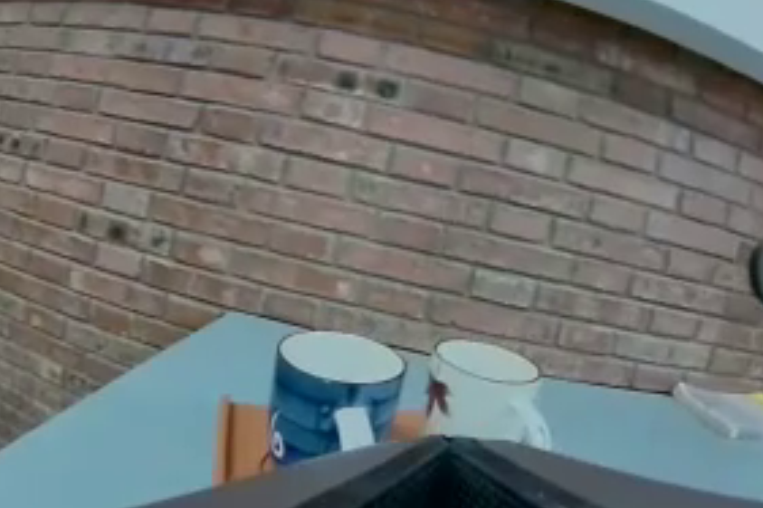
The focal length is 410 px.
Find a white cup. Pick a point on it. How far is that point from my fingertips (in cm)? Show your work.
Where the fingertips would meet: at (462, 433), depth ≈ 11.0 cm
White cup: at (490, 392), depth ≈ 25.2 cm
Ahead = object depth - fingertip depth = 25.2 - 11.0 = 14.2 cm
Right of the fingertips ≈ 2.7 cm
Down from the fingertips ≈ 4.1 cm
Distance = √(ahead² + right² + down²) = √(14.2² + 2.7² + 4.1²) = 15.0 cm
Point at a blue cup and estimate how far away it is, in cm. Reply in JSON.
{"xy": [335, 397], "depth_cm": 20.3}
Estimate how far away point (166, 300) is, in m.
0.674
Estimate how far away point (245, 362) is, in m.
0.506
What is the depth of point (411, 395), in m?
0.553
